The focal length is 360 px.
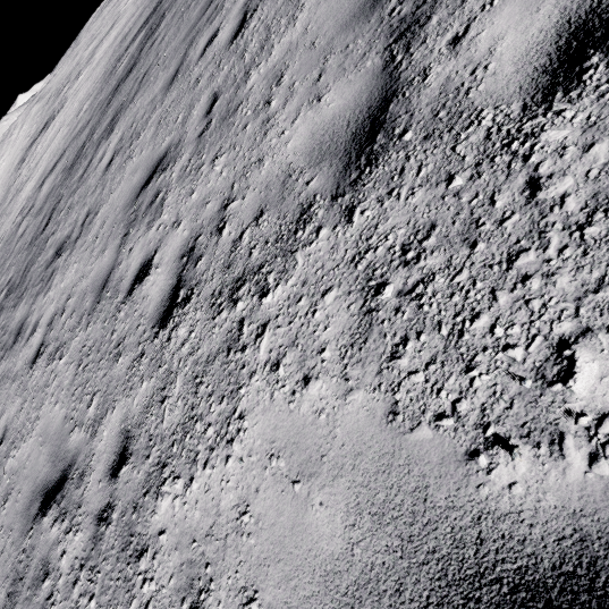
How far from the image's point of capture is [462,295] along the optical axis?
159cm

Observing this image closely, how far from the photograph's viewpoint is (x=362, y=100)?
254 centimetres

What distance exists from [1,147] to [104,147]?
30632 mm

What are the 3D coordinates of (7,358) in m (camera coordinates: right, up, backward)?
(-6.02, -1.11, -7.27)

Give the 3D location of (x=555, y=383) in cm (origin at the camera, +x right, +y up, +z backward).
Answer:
(87, -28, -127)

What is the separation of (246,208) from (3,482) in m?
5.05

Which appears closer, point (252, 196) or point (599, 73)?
point (599, 73)

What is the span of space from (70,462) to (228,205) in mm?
3012

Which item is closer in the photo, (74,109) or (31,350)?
(31,350)

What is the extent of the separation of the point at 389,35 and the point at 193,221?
90.9 inches

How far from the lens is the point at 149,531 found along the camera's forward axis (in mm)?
2410

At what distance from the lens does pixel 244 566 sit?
1828 mm

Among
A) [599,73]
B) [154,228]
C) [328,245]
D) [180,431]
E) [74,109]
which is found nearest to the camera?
[599,73]

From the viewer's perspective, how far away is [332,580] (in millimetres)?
1521

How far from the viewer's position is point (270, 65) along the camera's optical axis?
151 inches

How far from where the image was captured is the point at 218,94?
4594 mm

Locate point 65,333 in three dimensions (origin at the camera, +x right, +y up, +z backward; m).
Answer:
(-3.54, -0.44, -5.32)

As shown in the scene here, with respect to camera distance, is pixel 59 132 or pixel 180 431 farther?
pixel 59 132

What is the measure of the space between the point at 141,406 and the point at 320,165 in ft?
8.01

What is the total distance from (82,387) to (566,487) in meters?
4.52

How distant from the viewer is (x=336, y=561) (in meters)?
1.54

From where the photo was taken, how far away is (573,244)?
1382 mm

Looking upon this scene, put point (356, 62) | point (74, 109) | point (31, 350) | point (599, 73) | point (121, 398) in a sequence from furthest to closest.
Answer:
point (74, 109), point (31, 350), point (121, 398), point (356, 62), point (599, 73)
